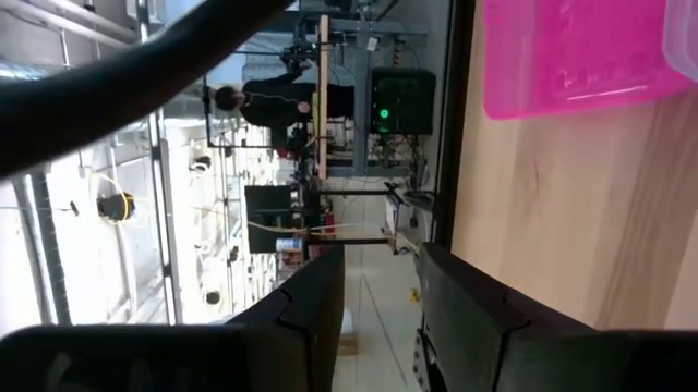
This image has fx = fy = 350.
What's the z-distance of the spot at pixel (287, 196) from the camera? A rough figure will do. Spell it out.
Ten feet.
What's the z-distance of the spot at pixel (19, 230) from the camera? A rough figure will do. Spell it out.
Nine feet.
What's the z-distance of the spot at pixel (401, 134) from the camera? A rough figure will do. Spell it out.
Nine feet.
